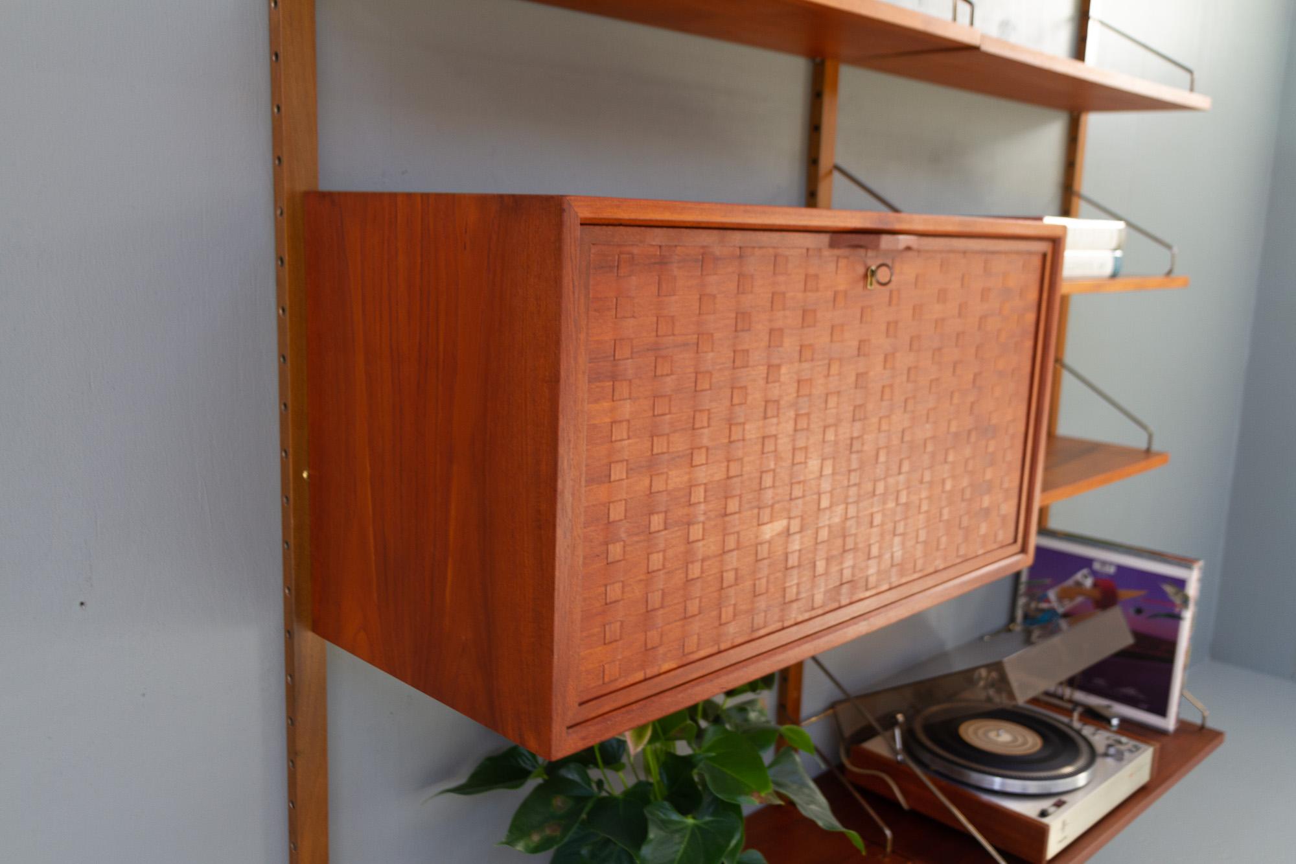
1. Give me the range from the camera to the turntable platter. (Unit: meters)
Somewhere near 2.4 m.
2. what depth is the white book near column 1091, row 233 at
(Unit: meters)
About 2.3 m.
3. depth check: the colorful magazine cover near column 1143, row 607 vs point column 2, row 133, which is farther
The colorful magazine cover near column 1143, row 607, by depth.
